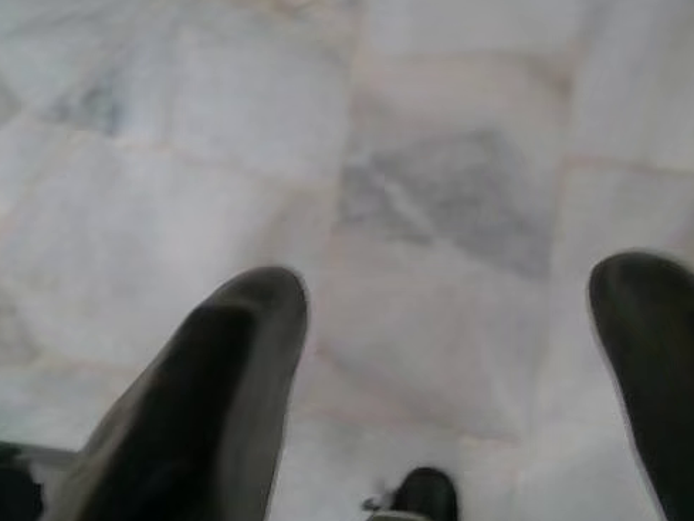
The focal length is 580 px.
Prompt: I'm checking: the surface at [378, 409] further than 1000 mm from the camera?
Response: no

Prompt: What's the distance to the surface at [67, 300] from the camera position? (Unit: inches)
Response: around 29.5 in

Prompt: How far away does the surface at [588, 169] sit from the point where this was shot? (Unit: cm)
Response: around 63.4 cm

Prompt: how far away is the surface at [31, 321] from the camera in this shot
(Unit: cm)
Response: around 75.6 cm

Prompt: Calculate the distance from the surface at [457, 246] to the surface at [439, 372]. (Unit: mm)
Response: around 145 mm

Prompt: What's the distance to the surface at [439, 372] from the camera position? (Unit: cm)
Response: around 63.8 cm

